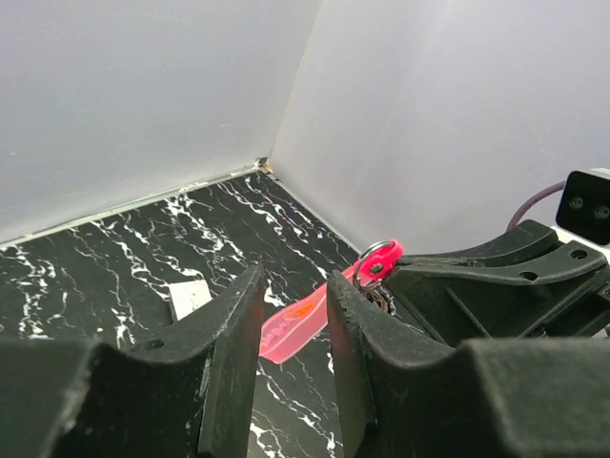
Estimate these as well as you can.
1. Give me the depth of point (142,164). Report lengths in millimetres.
Point (142,164) lies at roughly 666 millimetres from the camera.
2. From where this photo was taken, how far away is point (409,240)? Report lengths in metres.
The depth of point (409,240) is 0.740 metres.
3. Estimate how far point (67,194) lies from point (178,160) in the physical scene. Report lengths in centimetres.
The Euclidean distance from point (178,160) to point (67,194) measures 20.7 centimetres.
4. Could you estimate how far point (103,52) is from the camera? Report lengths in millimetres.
The distance from the camera to point (103,52) is 505 millimetres.
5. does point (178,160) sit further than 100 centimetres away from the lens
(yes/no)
no
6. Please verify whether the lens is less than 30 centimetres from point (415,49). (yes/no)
no
